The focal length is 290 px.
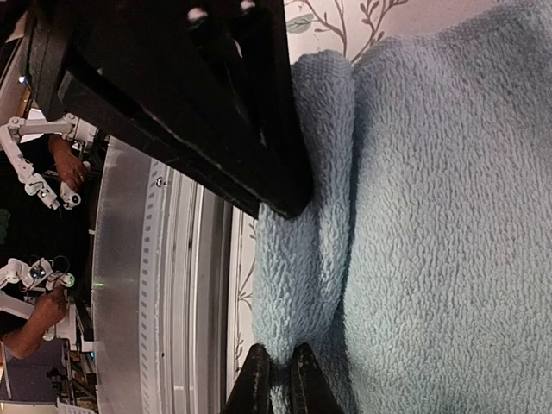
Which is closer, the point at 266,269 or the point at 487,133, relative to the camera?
the point at 487,133

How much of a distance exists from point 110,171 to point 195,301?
449 mm

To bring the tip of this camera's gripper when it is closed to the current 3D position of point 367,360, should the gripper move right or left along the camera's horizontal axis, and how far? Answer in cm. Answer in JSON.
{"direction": "right", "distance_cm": 2.7}

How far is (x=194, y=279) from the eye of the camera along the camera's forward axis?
0.192 metres

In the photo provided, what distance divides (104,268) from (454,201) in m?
0.522

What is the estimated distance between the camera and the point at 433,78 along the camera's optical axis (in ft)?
0.241

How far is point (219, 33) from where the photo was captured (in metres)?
0.073

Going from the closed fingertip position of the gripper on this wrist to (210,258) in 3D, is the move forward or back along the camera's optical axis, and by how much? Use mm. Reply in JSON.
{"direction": "forward", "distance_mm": 102}

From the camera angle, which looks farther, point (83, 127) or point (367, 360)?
point (83, 127)

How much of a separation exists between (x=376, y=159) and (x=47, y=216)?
962mm

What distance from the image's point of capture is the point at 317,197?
8.9 cm

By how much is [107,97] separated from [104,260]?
48.1cm

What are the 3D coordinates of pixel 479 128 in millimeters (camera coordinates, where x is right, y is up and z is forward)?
(55, 21, 64)

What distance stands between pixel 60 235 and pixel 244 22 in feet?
3.065

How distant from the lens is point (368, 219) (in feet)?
0.278

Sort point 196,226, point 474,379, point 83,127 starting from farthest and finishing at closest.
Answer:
point 83,127, point 196,226, point 474,379

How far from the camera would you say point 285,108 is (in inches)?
3.38

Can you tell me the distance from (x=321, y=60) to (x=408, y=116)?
0.110 ft

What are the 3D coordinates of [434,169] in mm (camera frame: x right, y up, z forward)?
(43, 10, 72)

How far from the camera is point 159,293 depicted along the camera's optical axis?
0.231m

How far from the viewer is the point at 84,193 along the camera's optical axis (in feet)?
2.644

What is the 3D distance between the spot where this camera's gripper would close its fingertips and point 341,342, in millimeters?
22

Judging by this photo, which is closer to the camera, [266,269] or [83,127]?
[266,269]

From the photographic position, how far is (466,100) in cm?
6.7

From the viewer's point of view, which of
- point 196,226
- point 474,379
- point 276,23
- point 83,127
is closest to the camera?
point 474,379

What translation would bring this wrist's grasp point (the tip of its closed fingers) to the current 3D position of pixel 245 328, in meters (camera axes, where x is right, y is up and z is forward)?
(-0.018, -0.012, 0.052)

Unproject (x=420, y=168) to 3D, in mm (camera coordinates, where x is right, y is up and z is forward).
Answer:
(40, 10, 75)
